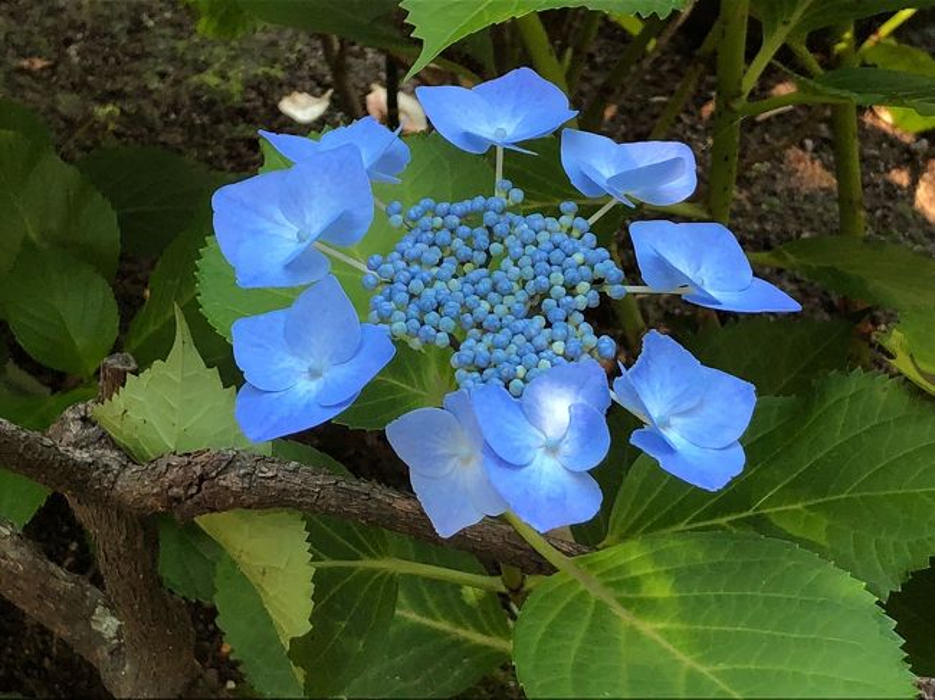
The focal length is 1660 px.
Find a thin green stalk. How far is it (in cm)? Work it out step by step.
Location: (846, 148)
Edges: (843, 25), (849, 235)
Span in pixels = sqrt((849 - 843)^2 + (235 - 25)^2) = 210 px
Actual span ≈ 8.1 cm
Distance = focal length * actual span / span in pixels = 1660 * 8.1 / 210 = 64.0 cm
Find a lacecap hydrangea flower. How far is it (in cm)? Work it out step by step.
Location: (486, 311)
Edges: (219, 233), (754, 393)
Span in pixels = sqrt((754 - 219)^2 + (393 - 233)^2) = 558 px
Actual span ≈ 11.7 cm
Distance = focal length * actual span / span in pixels = 1660 * 11.7 / 558 = 34.8 cm
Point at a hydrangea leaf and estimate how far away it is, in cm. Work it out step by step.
Location: (774, 351)
Edges: (685, 347), (846, 351)
Span in pixels = sqrt((846 - 685)^2 + (351 - 347)^2) = 161 px
Actual span ≈ 5.3 cm
Distance = focal length * actual span / span in pixels = 1660 * 5.3 / 161 = 54.6 cm
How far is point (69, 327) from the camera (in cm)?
54.3
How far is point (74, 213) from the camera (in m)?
0.574
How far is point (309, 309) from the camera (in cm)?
34.0
